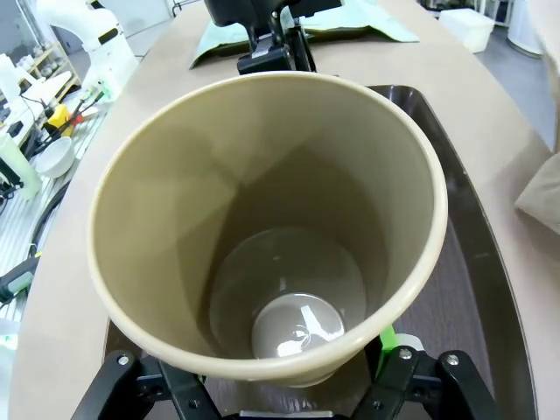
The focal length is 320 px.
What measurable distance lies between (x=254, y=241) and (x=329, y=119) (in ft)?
0.247

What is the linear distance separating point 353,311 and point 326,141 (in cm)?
8.3

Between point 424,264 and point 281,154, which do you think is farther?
point 281,154

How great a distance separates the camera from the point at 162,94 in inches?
17.04

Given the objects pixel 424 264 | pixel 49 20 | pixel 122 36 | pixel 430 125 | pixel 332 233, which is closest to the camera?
pixel 424 264

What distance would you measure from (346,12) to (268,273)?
51.8 centimetres

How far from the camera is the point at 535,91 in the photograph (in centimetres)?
163.6

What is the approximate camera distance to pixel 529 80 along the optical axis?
172.5 cm

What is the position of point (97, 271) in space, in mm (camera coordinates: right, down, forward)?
(-47, 14, 70)

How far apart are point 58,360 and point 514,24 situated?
3.350 meters

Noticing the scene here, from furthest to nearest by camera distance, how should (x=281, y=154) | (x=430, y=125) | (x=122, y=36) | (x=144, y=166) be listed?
1. (x=122, y=36)
2. (x=430, y=125)
3. (x=281, y=154)
4. (x=144, y=166)

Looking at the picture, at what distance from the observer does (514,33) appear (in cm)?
194.1

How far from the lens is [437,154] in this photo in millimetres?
260

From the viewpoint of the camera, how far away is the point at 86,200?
327 mm

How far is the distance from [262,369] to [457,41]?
55.7 centimetres

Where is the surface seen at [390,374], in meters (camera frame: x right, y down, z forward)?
(0.032, 0.048, 0.084)

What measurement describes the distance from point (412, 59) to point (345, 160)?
36.6 cm

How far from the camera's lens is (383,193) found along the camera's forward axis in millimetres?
111

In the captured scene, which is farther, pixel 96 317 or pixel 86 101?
pixel 86 101

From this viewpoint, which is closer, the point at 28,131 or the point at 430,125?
the point at 430,125

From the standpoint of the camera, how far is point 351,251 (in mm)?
152

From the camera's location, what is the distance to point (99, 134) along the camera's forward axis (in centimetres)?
40.8

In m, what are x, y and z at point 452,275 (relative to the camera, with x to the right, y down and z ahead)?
(0.124, 0.043, 0.210)
